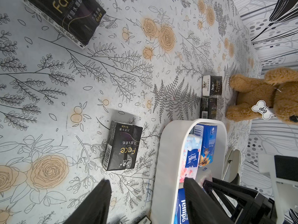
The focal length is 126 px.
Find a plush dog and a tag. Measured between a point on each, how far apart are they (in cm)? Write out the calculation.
Plush dog: pixel (283, 91), depth ≈ 32.4 cm
Tag: pixel (262, 108), depth ≈ 36.6 cm
Gap in the image plane ≈ 4.5 cm
Depth gap = 36.6 − 32.4 = 4.2 cm
Total distance = √(gap in the image plane² + depth gap²) = √(4.5² + 4.2²) = 6.2 cm
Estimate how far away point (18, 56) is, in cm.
12.6
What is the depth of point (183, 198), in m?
0.238
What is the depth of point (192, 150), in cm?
22.0
